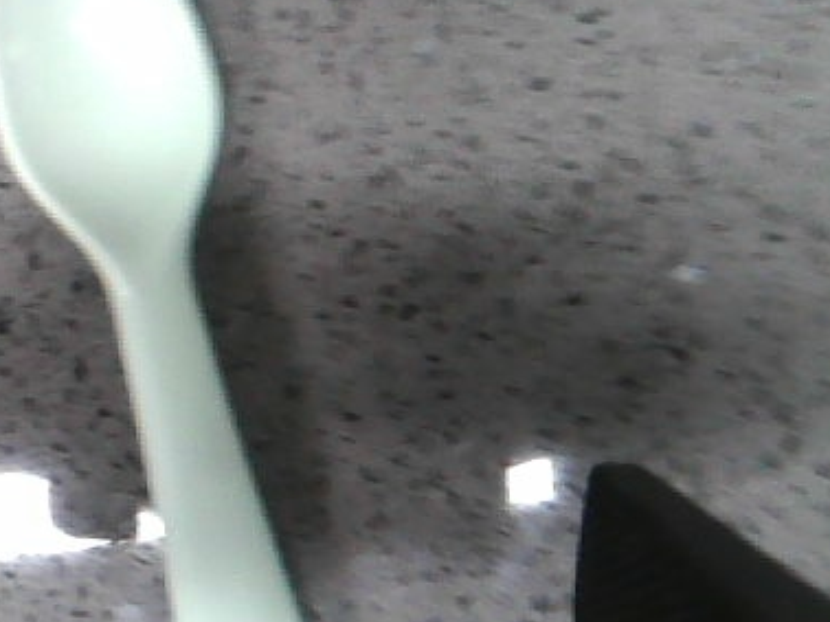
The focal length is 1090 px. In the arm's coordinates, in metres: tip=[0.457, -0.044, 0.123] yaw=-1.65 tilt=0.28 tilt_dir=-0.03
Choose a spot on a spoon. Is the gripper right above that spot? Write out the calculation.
Spoon: at (108, 84)
Spot straight below the gripper: (276, 419)
Offset right in the picture ≈ -0.027 m
Offset up in the picture ≈ 0.053 m
Picture right, in the arm's axes = (cos(yaw), sin(yaw)) = (cos(-1.65), sin(-1.65)) = (-0.079, -0.997)
Picture up, in the arm's axes = (-sin(yaw), cos(yaw)) = (0.997, -0.079)
Move = offset right × picture right + offset up × picture up = -0.027 × (-0.079, -0.997) + 0.053 × (0.997, -0.079) = (0.055, 0.023) m
Goal = tip + move = (0.457, -0.044) + (0.055, 0.023) = (0.512, -0.021) m
Distance to move = √(0.055² + 0.023²) = 0.060 m
Lined up (within 0.02 m)? 0.060 ≥ 0.02, so no
